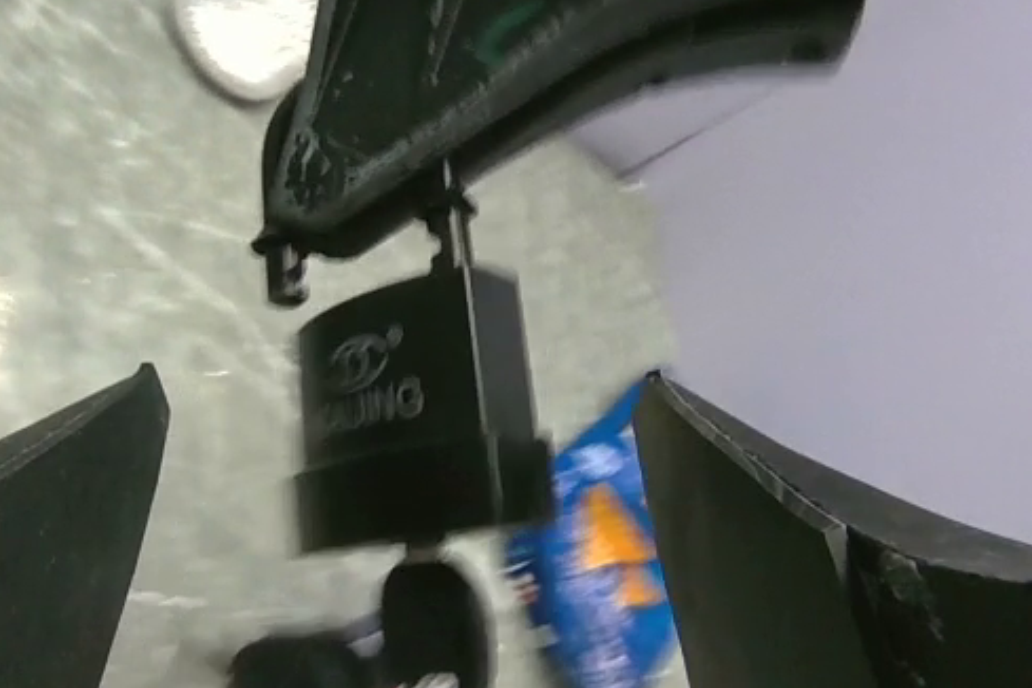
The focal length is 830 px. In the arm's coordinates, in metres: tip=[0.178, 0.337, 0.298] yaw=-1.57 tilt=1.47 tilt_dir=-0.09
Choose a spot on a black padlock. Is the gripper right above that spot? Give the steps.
Black padlock: pixel (423, 448)
Spot straight below the gripper: (397, 400)
Offset right in the image: about 0.002 m
Offset up in the image: about -0.010 m
Image right, in the arm's axes = (cos(yaw), sin(yaw)) = (cos(-1.57), sin(-1.57)) = (0.001, -1.000)
Image up, in the arm's axes = (-sin(yaw), cos(yaw)) = (1.000, 0.001)
Move = offset right * image right + offset up * image up = 0.002 * (0.001, -1.000) + (-0.010) * (1.000, 0.001) = (-0.010, -0.002) m
New position = tip + move = (0.178, 0.337) + (-0.010, -0.002) = (0.168, 0.335) m
Distance to move = sqrt((-0.010)^2 + (-0.002)^2) = 0.010 m
Lined up (within 0.02 m)? 0.010 < 0.02, so yes
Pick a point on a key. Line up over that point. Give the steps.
Key: pixel (437, 623)
Spot straight below the gripper: (397, 400)
Offset right in the image: about 0.015 m
Offset up in the image: about -0.035 m
Image right, in the arm's axes = (cos(yaw), sin(yaw)) = (cos(-1.57), sin(-1.57)) = (0.001, -1.000)
Image up, in the arm's axes = (-sin(yaw), cos(yaw)) = (1.000, 0.001)
Move = offset right * image right + offset up * image up = 0.015 * (0.001, -1.000) + (-0.035) * (1.000, 0.001) = (-0.035, -0.015) m
New position = tip + move = (0.178, 0.337) + (-0.035, -0.015) = (0.143, 0.322) m
Distance to move = sqrt((-0.035)^2 + (-0.015)^2) = 0.038 m
Lined up before moving (within 0.02 m)? 0.038 >= 0.02, so no
